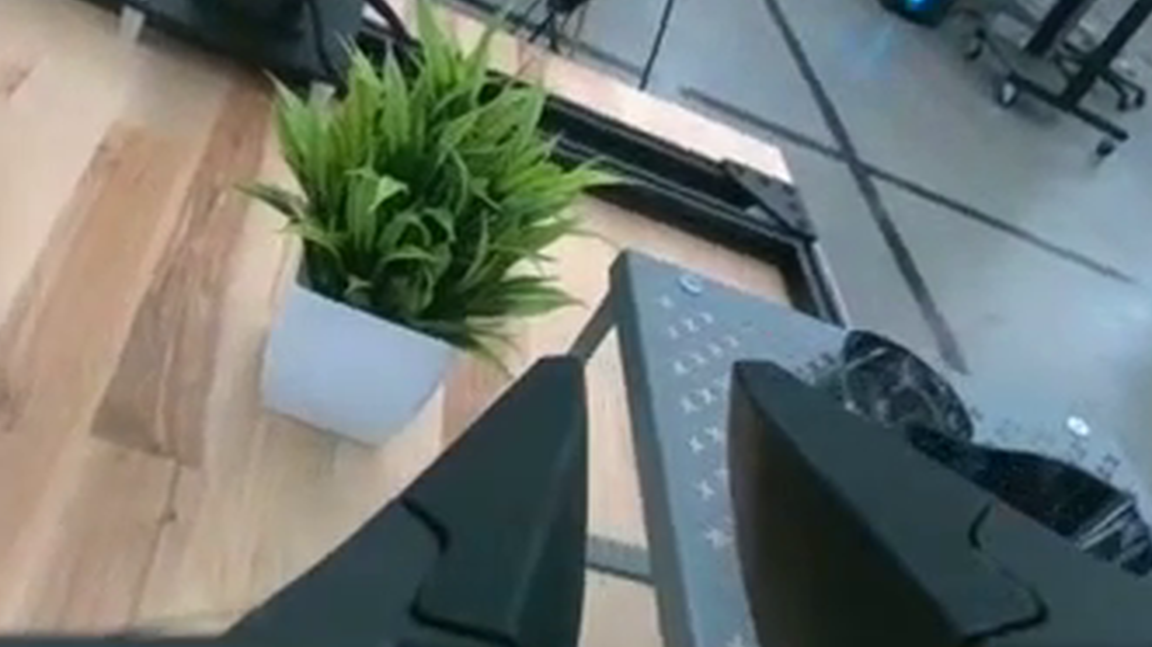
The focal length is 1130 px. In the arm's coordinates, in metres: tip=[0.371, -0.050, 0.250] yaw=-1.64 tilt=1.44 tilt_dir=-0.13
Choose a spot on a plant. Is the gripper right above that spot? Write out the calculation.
Plant: pixel (429, 203)
Where the gripper would land: below the picture
Offset right in the picture ≈ 0.005 m
Offset up in the picture ≈ 0.252 m
Picture right, in the arm's axes = (cos(yaw), sin(yaw)) = (cos(-1.64), sin(-1.64)) = (-0.069, -0.998)
Picture up, in the arm's axes = (-sin(yaw), cos(yaw)) = (0.998, -0.069)
Move = offset right × picture right + offset up × picture up = 0.005 × (-0.069, -0.998) + 0.252 × (0.998, -0.069) = (0.251, -0.022) m
New position = tip + move = (0.371, -0.050) + (0.251, -0.022) = (0.622, -0.072) m
Length of the move = √(0.251² + (-0.022)²) = 0.252 m
Lined up (within 0.02 m)? 0.252 ≥ 0.02, so no
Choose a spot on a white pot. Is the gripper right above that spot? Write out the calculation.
White pot: pixel (353, 366)
Where the gripper would land: below the picture
Offset right in the picture ≈ 0.007 m
Offset up in the picture ≈ 0.255 m
Picture right, in the arm's axes = (cos(yaw), sin(yaw)) = (cos(-1.64), sin(-1.64)) = (-0.069, -0.998)
Picture up, in the arm's axes = (-sin(yaw), cos(yaw)) = (0.998, -0.069)
Move = offset right × picture right + offset up × picture up = 0.007 × (-0.069, -0.998) + 0.255 × (0.998, -0.069) = (0.254, -0.025) m
New position = tip + move = (0.371, -0.050) + (0.254, -0.025) = (0.625, -0.075) m
Length of the move = √(0.254² + (-0.025)²) = 0.255 m
Lined up (within 0.02 m)? 0.255 ≥ 0.02, so no
